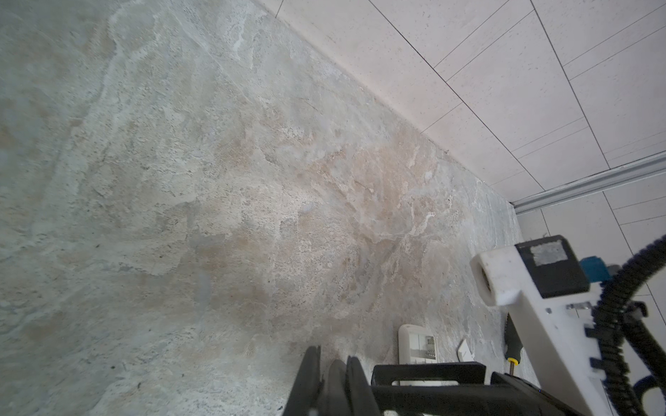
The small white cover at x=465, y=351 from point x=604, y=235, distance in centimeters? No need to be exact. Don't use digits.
fifty-eight centimetres
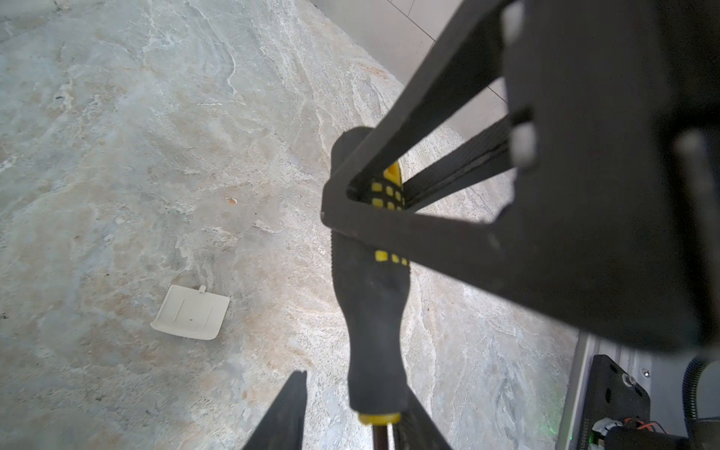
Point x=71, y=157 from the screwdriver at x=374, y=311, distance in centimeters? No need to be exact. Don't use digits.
thirty-two centimetres
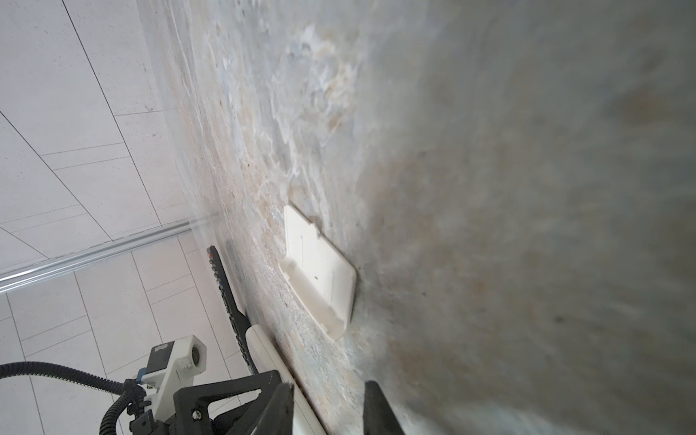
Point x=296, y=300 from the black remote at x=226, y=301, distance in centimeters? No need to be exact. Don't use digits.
twenty-three centimetres
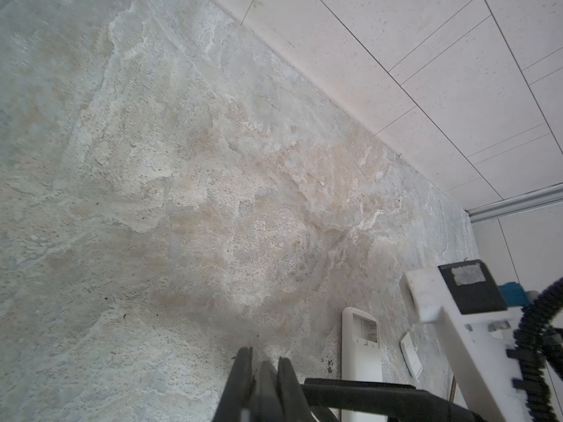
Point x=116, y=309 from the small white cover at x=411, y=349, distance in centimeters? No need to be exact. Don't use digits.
thirty-seven centimetres
